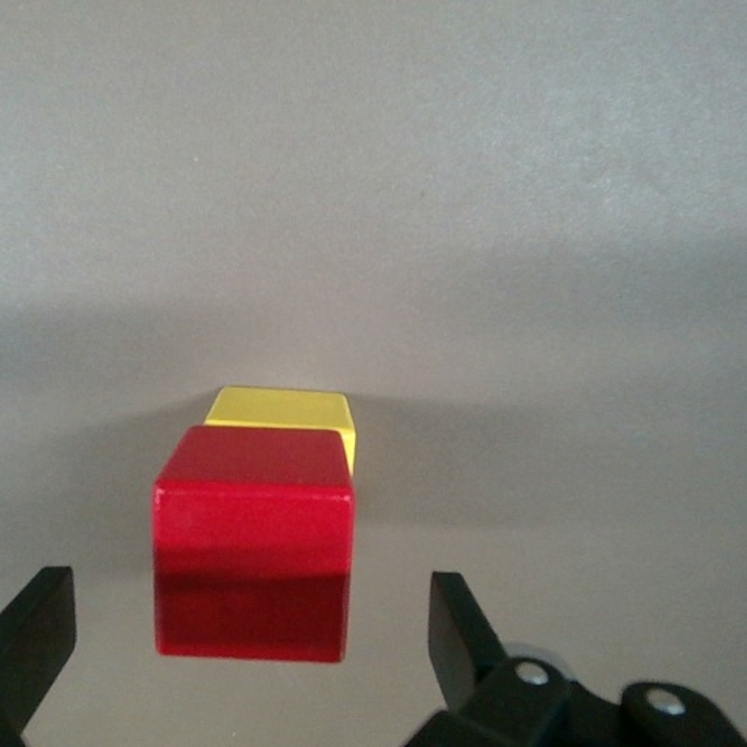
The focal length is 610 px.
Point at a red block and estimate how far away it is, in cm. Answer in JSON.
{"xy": [252, 501], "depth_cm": 15.0}
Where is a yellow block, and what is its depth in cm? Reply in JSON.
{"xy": [240, 405], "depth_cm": 22.4}
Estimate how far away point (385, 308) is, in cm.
23.7
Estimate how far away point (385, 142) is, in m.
0.22
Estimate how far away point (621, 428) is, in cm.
24.5
